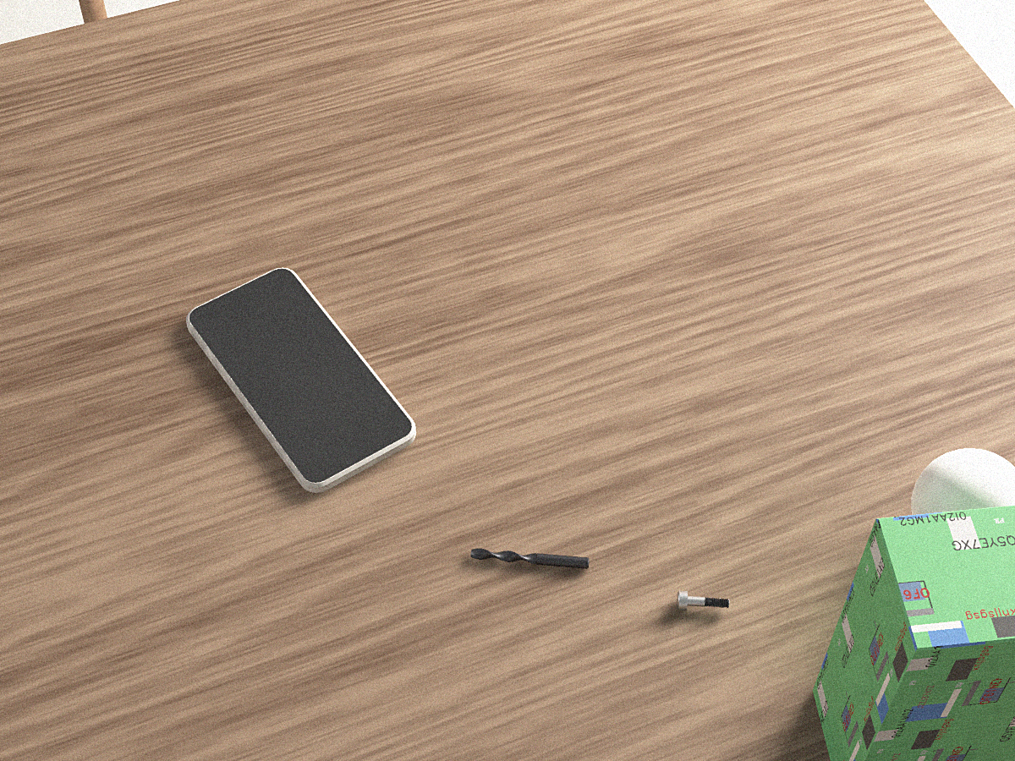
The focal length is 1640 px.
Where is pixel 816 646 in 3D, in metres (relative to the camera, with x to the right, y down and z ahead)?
(0.151, 0.130, 0.804)

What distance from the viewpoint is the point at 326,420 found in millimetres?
870

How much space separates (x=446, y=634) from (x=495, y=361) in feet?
0.559

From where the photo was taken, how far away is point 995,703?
677 mm

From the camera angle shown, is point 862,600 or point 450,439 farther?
point 450,439

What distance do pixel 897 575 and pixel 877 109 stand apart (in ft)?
1.513

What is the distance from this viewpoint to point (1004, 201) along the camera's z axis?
98.3cm

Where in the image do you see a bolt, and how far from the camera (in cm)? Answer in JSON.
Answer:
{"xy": [699, 601], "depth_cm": 81.0}

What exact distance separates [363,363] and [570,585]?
0.172 metres

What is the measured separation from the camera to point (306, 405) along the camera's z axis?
2.872 feet

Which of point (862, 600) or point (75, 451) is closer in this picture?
point (862, 600)

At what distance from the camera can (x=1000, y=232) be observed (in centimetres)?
96.8

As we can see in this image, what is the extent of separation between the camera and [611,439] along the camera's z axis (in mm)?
875

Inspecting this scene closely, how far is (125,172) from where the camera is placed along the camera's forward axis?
0.987 meters

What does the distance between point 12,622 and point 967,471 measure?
47.2cm

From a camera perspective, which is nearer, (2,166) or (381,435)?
(381,435)

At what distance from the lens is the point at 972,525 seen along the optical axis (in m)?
0.662

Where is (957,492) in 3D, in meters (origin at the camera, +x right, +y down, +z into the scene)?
(0.218, 0.054, 0.795)
